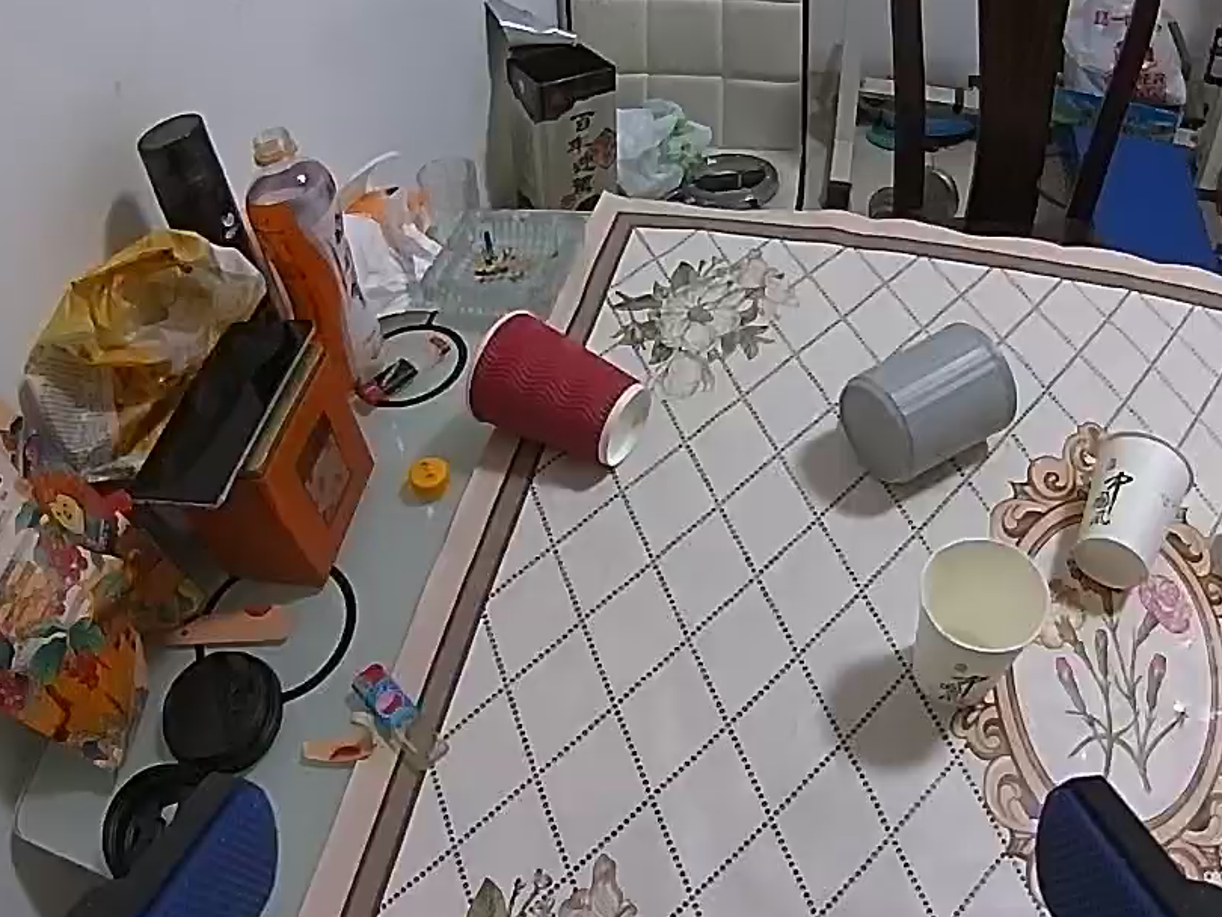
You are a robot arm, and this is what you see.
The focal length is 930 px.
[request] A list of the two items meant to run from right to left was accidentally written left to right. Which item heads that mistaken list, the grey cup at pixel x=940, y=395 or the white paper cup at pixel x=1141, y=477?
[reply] the grey cup
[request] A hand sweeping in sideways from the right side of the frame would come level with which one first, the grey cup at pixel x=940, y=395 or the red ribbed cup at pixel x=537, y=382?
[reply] the grey cup
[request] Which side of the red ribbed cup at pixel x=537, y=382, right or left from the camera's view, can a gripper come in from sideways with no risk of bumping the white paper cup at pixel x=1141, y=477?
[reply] left
